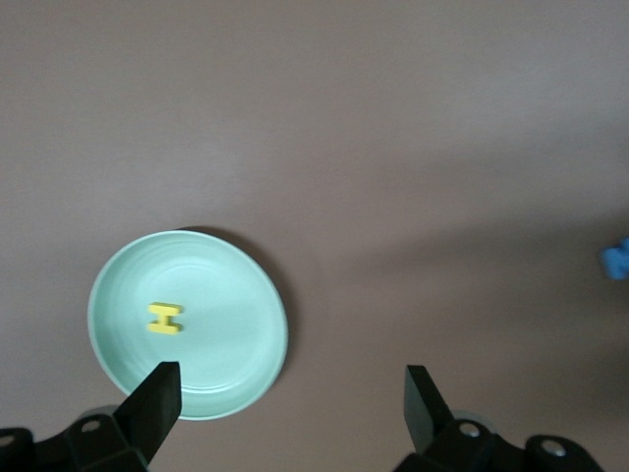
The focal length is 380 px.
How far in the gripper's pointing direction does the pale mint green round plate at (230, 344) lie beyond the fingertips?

22.7 centimetres.

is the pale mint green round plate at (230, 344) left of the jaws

Yes.

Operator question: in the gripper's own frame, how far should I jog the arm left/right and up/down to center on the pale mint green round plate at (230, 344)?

Left: 8.1 centimetres; down: 6.7 centimetres.

